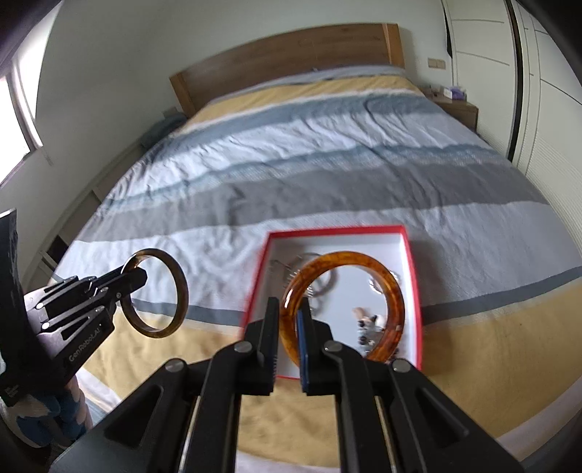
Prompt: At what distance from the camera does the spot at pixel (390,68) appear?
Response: Roughly 1.008 m.

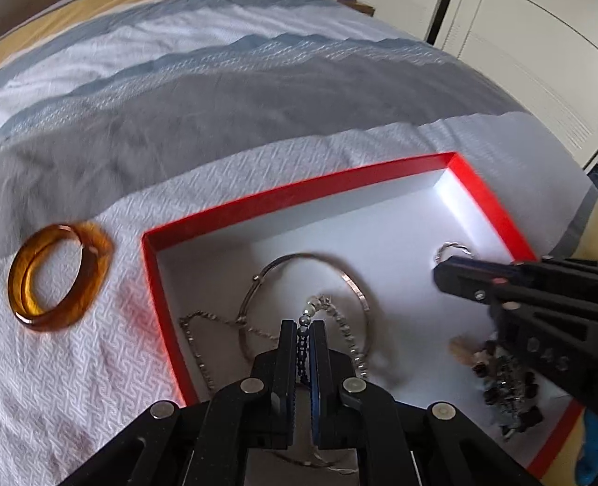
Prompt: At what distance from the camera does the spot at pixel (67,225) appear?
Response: Roughly 0.142 m.

